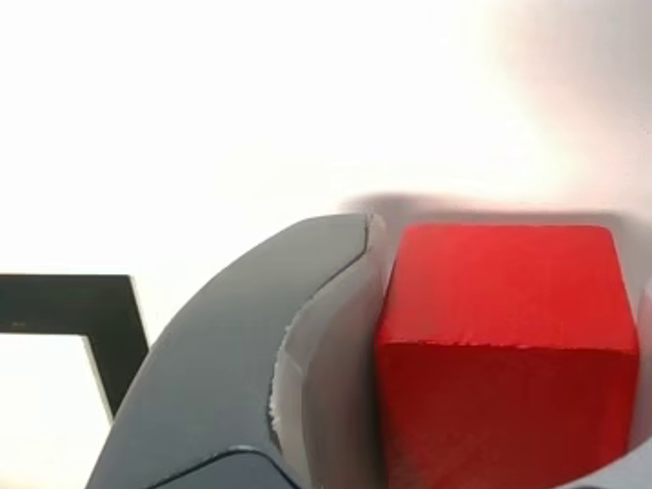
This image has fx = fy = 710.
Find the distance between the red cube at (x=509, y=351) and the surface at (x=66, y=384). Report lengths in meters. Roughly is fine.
0.13 meters
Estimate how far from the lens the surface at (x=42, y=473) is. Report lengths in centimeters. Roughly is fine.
22 centimeters
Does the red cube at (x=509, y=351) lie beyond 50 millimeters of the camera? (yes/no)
Yes
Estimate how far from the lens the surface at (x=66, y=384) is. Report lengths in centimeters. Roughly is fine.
20 centimeters
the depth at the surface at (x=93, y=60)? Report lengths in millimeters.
153 millimeters
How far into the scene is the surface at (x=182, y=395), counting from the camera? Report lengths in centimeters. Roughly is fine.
8 centimeters
